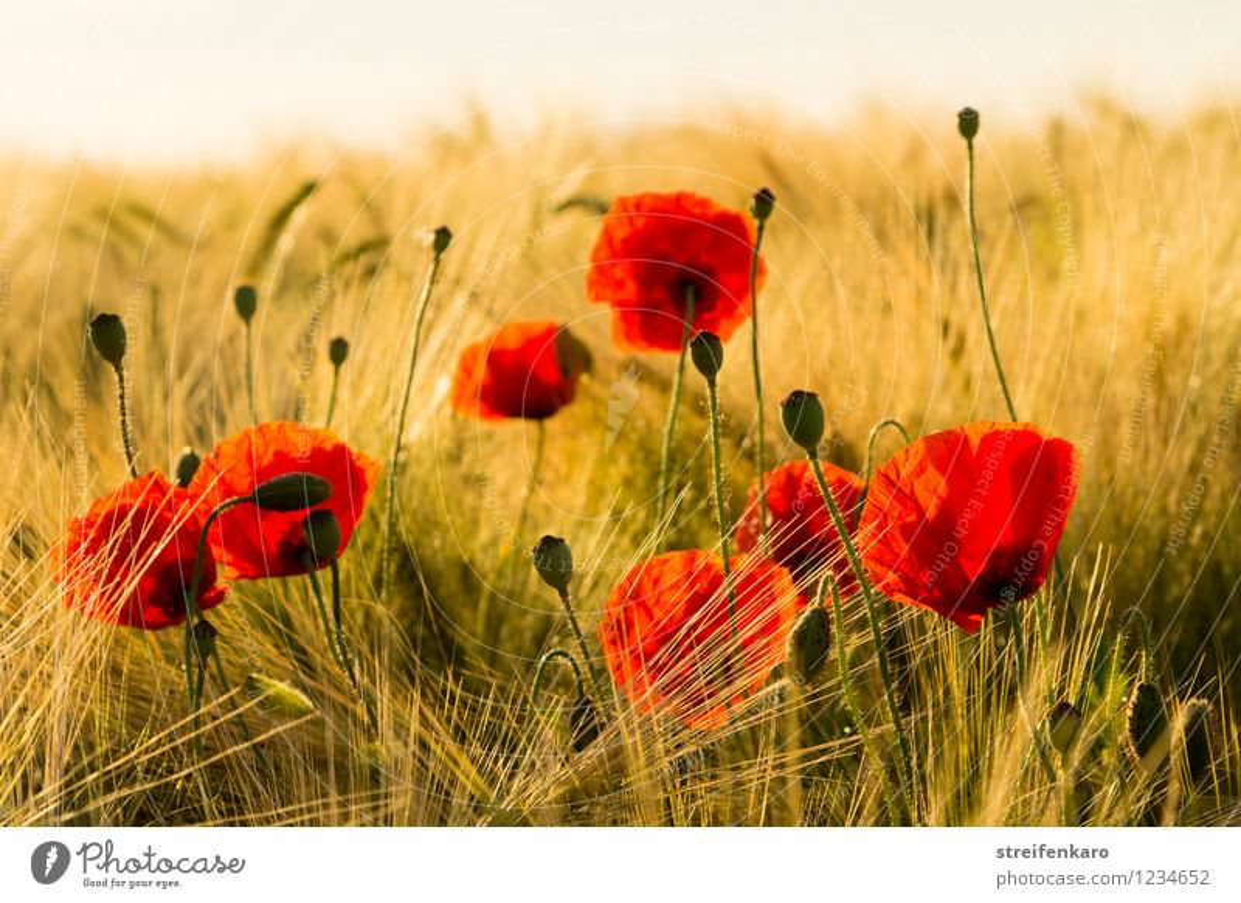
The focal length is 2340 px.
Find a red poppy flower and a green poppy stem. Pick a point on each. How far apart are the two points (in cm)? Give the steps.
Red poppy flower: pixel (968, 518), depth ≈ 67.5 cm
Green poppy stem: pixel (875, 635), depth ≈ 70.5 cm
Gap across the image ≈ 4.3 cm
Depth gap = 70.5 − 67.5 = 3.0 cm
Total distance = √(gap across the image² + depth gap²) = √(4.3² + 3.0²) = 5.2 cm
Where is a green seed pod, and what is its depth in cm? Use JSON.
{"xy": [1145, 725], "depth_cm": 71.5}
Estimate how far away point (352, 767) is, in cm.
75.3
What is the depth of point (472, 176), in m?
0.955
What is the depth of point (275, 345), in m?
0.922
